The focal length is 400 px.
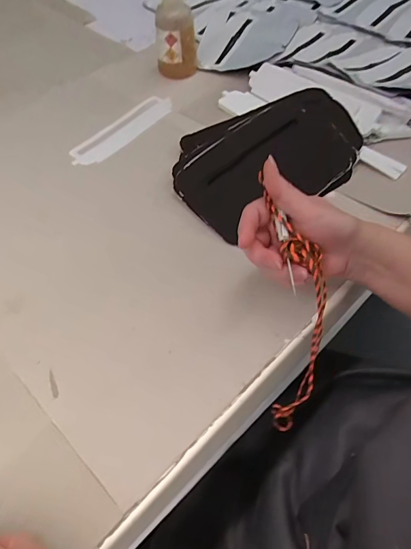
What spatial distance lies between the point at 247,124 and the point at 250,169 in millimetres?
62

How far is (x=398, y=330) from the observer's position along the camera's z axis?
572 millimetres

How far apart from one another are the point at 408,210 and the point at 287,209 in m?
0.206

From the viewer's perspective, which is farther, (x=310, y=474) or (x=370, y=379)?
(x=370, y=379)

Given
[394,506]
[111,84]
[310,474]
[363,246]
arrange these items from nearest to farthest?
1. [394,506]
2. [363,246]
3. [310,474]
4. [111,84]

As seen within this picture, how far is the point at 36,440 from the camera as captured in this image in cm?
34.1

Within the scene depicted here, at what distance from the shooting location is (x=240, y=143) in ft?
1.674

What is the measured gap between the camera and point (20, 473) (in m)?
0.326

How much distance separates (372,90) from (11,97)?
53.3 cm

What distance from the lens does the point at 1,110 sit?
0.603m

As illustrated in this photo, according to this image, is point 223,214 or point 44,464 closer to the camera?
point 44,464

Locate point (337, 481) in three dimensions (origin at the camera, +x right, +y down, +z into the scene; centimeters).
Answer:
(14.2, 22.2, 43.2)

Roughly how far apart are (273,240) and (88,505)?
0.268 meters

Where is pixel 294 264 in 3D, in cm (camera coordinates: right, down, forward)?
(7.6, -0.8, 34.2)

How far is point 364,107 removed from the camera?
21.41 inches

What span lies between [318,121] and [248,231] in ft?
0.872

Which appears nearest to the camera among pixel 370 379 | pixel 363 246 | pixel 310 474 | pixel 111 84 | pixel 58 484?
pixel 58 484

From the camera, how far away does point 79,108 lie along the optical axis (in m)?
0.663

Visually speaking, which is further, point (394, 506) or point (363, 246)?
point (363, 246)

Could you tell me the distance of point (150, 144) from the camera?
0.562 m

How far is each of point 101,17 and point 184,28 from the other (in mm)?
392

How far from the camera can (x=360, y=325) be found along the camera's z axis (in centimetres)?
60.1

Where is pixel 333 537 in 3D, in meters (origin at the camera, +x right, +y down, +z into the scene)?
(0.120, 0.247, 0.377)
